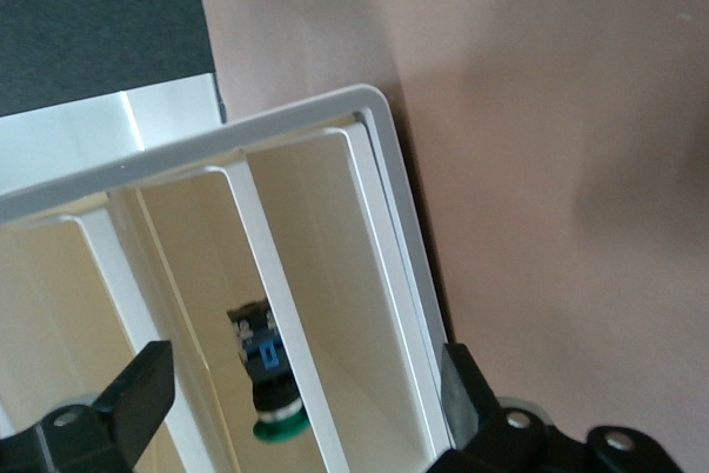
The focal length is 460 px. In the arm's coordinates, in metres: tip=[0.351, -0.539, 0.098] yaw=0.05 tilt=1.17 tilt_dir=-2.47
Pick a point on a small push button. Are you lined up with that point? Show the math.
Small push button: at (263, 371)
Going straight down, the gripper lands at: (518, 265)
Offset right in the picture: about -0.064 m
Offset up in the picture: about -0.091 m
Picture right, in the arm's axes = (cos(yaw), sin(yaw)) = (cos(0.05), sin(0.05)) = (0.999, 0.050)
Picture up, in the arm's axes = (-sin(yaw), cos(yaw)) = (-0.050, 0.999)
Move = offset right * picture right + offset up * picture up = -0.064 * (0.999, 0.050) + (-0.091) * (-0.050, 0.999) = (-0.059, -0.094) m
New position = tip + move = (0.351, -0.539) + (-0.059, -0.094) = (0.292, -0.633) m
Length of the move = sqrt((-0.059)^2 + (-0.094)^2) = 0.111 m
Lined up (within 0.02 m)? 0.111 >= 0.02, so no
